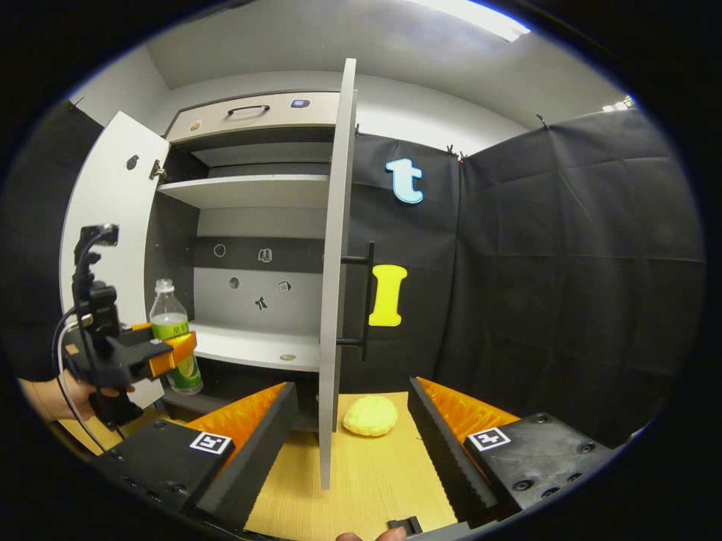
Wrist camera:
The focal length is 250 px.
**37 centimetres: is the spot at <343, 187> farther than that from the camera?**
no

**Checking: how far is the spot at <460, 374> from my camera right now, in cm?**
103.7 centimetres

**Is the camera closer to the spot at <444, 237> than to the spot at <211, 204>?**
no

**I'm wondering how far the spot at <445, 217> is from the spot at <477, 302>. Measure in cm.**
51.3 centimetres

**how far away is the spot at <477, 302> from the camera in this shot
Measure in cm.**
102.7 centimetres

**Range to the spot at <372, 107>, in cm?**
116.7 centimetres

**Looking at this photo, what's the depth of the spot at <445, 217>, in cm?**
117.8 centimetres

